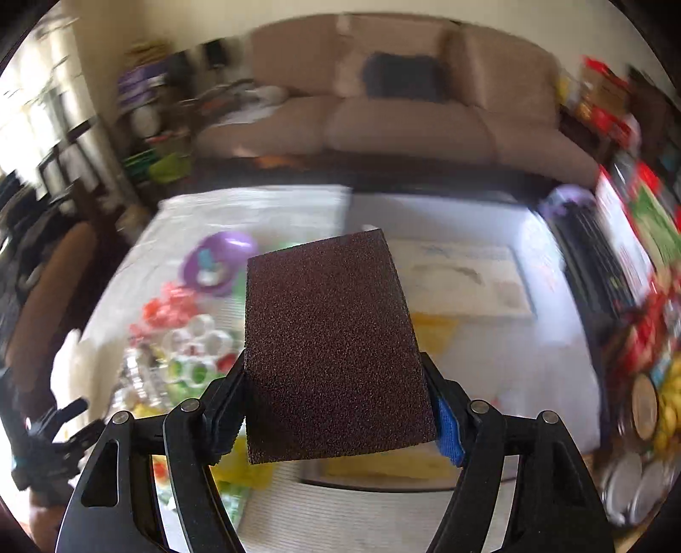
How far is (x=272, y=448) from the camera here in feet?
0.26

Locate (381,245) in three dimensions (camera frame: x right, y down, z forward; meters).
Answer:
(0.022, -0.018, 0.123)

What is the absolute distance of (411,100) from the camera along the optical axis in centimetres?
91.0

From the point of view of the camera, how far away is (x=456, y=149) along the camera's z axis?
0.77 meters

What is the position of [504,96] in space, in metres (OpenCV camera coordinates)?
(0.844, -0.924, 0.846)

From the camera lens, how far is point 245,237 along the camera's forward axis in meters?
0.42

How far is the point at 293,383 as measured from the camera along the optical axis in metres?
0.09

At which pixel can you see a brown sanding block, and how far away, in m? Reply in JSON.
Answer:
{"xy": [336, 349], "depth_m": 0.098}

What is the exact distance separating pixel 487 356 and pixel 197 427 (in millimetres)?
319

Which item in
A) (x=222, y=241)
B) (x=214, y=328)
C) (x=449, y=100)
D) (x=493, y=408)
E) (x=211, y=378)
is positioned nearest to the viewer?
(x=493, y=408)

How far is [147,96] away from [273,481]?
1.97 metres

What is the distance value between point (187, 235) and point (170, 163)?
0.96 meters

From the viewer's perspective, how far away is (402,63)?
33.03 inches

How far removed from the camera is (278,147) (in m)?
0.91

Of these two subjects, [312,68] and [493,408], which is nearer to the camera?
[493,408]

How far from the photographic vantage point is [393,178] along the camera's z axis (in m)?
0.92

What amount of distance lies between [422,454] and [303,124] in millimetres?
1036

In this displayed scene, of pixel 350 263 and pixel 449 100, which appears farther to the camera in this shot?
pixel 449 100
